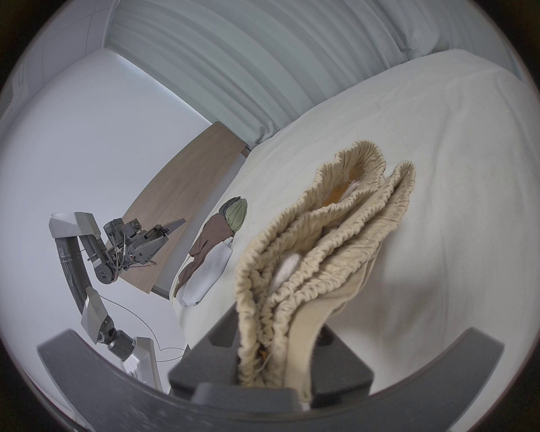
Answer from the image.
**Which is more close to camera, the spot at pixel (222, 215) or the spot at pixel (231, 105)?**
the spot at pixel (222, 215)

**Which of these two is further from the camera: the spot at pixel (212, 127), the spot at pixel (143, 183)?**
the spot at pixel (212, 127)

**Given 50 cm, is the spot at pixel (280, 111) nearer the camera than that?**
nope

